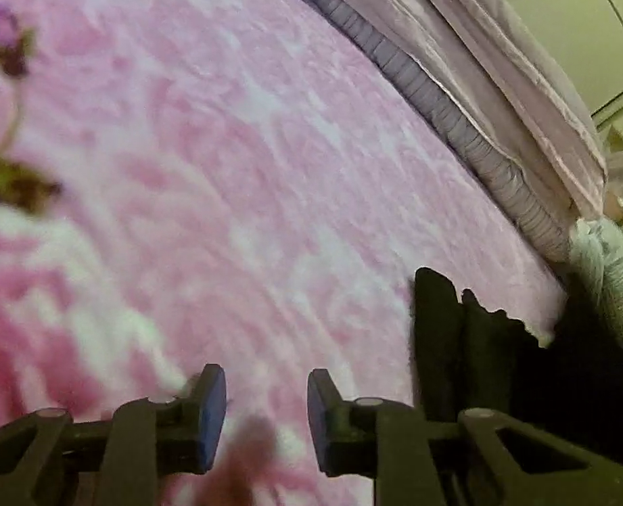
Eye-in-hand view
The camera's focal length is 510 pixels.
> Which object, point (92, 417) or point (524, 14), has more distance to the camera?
point (524, 14)
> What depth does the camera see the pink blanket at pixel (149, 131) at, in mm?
213
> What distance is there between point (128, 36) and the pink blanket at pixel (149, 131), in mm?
81
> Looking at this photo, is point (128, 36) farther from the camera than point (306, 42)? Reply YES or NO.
NO
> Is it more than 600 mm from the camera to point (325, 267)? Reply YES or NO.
NO
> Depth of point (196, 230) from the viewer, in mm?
200
